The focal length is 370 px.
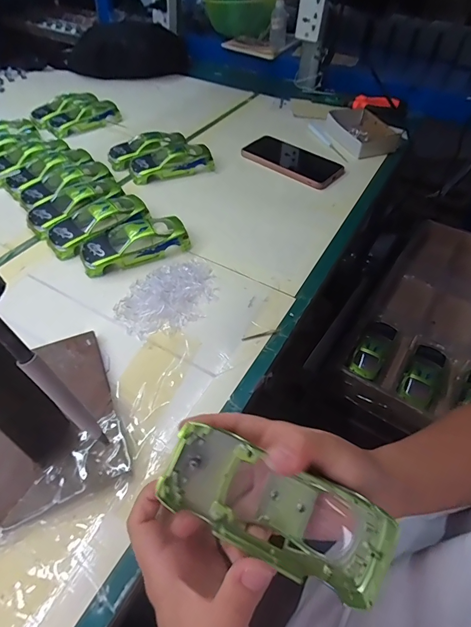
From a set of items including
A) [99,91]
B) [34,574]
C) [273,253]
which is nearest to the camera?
[34,574]

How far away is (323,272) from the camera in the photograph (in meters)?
0.451

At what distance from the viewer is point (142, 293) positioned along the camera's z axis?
15.90 inches

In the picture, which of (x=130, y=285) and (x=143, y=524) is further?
(x=130, y=285)

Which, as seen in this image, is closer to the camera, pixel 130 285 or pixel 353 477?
pixel 353 477

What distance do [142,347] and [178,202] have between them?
245 mm

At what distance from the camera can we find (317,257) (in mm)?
461

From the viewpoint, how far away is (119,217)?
0.466 m

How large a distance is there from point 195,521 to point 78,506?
4.27 inches

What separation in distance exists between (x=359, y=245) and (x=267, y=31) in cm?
62.9

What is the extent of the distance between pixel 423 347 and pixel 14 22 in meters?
2.364

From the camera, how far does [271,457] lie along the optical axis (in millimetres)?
205

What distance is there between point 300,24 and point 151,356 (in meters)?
0.733

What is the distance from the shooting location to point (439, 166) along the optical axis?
1247 mm

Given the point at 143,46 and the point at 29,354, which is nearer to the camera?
the point at 29,354

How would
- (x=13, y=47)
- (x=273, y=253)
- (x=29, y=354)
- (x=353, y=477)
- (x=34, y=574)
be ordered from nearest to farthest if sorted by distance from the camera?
(x=29, y=354), (x=353, y=477), (x=34, y=574), (x=273, y=253), (x=13, y=47)

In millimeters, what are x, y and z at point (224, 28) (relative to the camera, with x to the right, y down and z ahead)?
(-27, -681, 876)

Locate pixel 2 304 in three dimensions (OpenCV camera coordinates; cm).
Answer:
(-24.9, -1.0, 39.3)

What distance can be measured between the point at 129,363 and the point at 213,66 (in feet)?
2.717

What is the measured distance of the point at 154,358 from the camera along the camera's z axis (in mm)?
362

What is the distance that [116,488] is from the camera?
281 mm

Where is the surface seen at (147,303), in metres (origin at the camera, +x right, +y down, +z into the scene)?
(-0.095, -0.011, 0.396)

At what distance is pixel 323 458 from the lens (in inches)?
8.46
